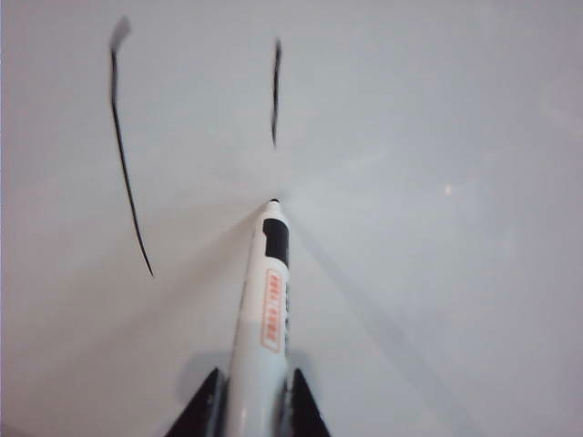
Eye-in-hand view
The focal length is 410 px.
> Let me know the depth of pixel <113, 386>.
11.2 in.
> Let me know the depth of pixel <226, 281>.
8.6 in.
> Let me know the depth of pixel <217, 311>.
9.0 in.
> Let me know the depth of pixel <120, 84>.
7.7 in.
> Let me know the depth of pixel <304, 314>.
8.2 in.
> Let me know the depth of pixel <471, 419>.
8.2 in.
